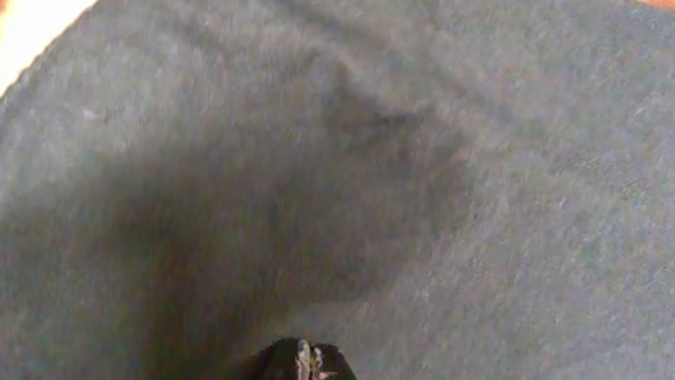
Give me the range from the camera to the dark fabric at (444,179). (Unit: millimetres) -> 125
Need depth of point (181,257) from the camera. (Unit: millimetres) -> 115
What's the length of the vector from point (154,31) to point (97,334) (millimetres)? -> 71
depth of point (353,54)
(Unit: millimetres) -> 131
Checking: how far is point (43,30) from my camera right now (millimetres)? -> 129
